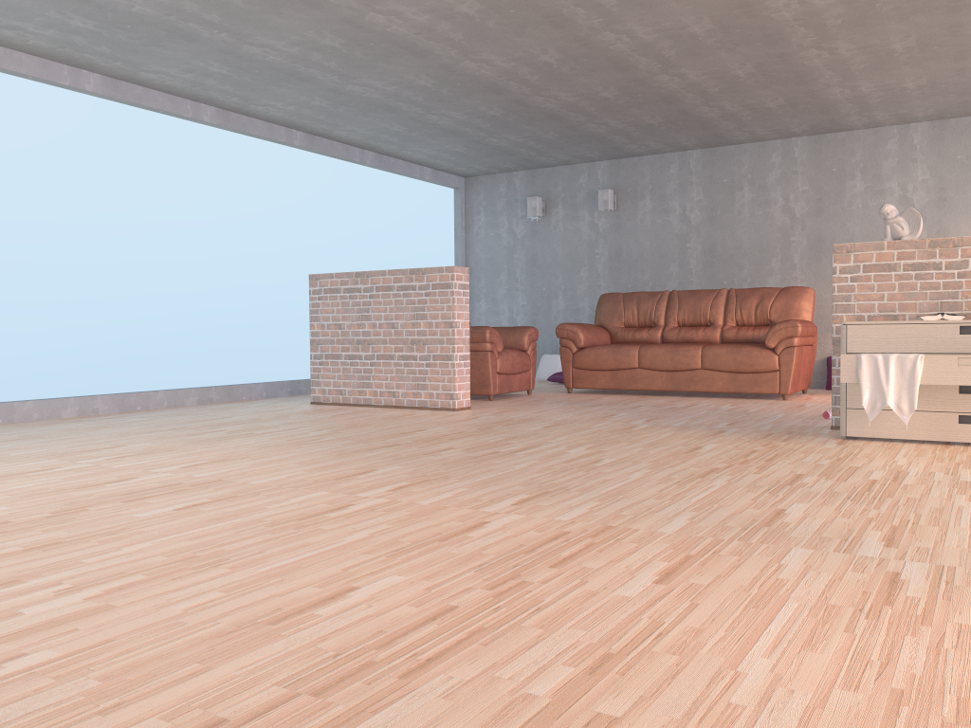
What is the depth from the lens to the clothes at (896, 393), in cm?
405.3
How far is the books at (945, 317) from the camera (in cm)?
426.3
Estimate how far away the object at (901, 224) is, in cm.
467.7
